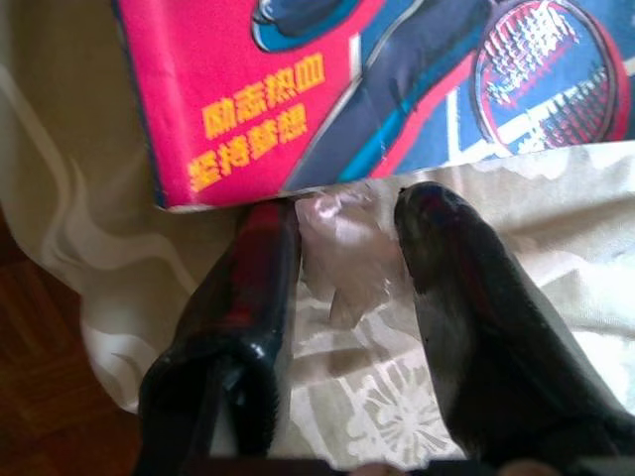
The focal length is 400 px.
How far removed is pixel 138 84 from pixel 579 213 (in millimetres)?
126

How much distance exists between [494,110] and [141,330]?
105mm

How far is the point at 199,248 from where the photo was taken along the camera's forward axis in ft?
0.316

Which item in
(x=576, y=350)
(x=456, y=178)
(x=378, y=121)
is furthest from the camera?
(x=456, y=178)

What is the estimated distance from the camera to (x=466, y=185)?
11.4 centimetres

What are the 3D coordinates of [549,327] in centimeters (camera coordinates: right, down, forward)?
(3.6, 1.5, 6.2)

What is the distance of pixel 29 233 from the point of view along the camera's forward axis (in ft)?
0.310

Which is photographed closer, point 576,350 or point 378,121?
point 576,350

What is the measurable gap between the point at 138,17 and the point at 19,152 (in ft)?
0.155

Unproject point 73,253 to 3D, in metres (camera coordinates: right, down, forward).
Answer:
(-0.059, 0.005, 0.098)

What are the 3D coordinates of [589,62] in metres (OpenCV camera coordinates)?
(0.070, -0.043, 0.101)

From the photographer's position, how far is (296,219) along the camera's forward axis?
93 mm

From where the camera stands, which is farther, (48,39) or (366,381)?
(366,381)

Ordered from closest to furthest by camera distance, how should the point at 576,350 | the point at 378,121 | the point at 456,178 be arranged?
the point at 576,350, the point at 378,121, the point at 456,178

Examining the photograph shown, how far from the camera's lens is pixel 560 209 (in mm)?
122

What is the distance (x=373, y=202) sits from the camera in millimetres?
102

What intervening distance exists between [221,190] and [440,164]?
0.049m

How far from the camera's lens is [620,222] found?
0.120m

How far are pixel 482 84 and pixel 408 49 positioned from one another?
0.022m

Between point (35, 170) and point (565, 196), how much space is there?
0.143 metres

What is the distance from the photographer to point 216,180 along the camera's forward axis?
0.250 ft

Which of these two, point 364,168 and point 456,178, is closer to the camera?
point 364,168

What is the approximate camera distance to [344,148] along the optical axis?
0.083 m
